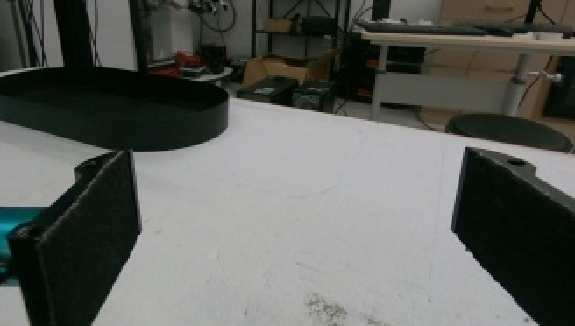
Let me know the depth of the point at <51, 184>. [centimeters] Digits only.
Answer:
26.3
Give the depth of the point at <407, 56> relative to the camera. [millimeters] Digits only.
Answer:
2640
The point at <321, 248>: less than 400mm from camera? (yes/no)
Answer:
Yes.
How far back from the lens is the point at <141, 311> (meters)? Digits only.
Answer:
0.168
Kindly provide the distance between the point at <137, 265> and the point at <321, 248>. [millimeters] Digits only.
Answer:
101
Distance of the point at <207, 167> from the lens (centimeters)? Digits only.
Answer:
30.5
